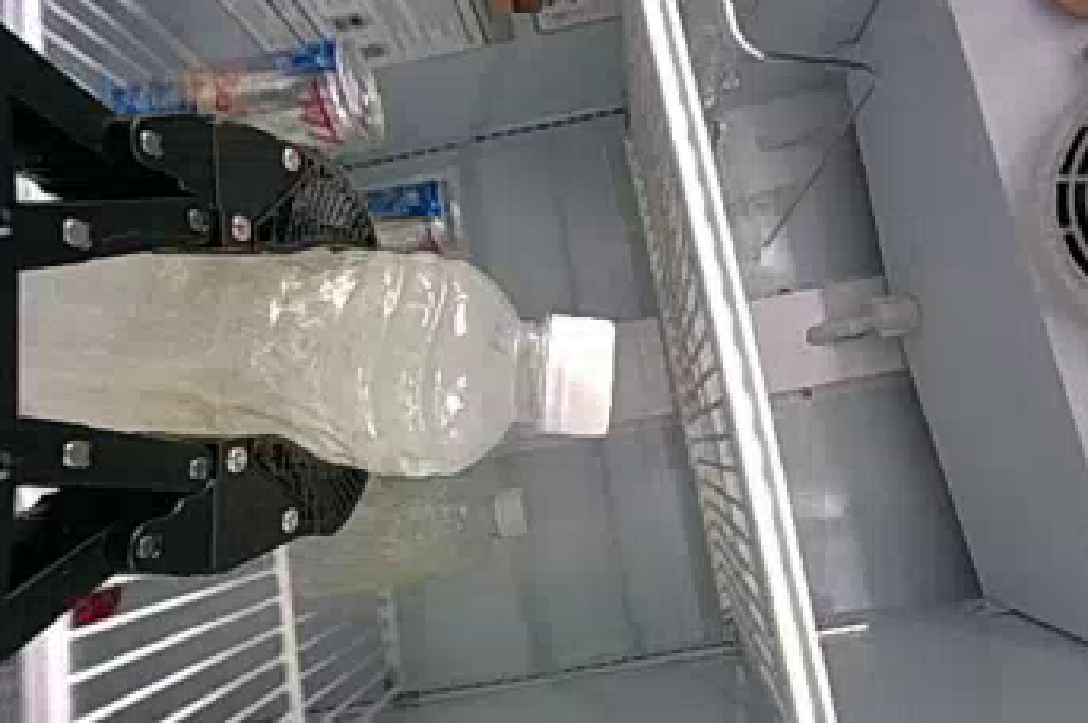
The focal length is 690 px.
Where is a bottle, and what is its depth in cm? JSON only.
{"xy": [401, 356], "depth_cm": 14.8}
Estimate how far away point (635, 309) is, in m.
0.62
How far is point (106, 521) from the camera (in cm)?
11.6
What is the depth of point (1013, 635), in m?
0.45
